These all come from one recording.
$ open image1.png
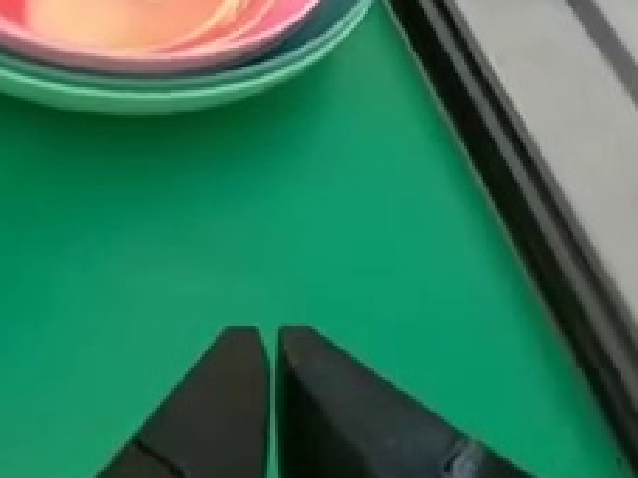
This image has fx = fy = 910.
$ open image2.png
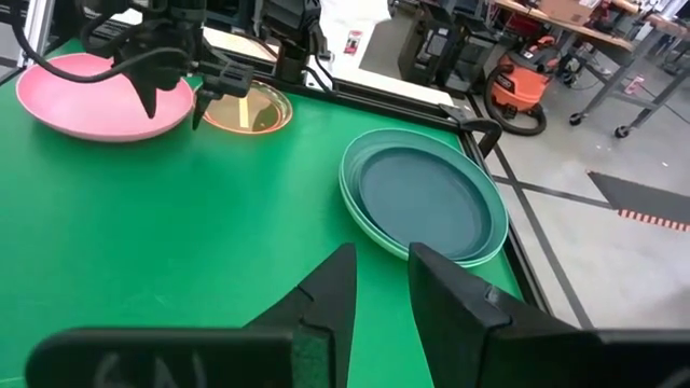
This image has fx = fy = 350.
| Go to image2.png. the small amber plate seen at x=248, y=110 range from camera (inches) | 22.5 |
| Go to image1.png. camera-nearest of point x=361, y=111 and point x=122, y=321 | point x=122, y=321 |
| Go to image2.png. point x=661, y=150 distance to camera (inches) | 137.9 |
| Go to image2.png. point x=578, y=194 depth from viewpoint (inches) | 96.0 |
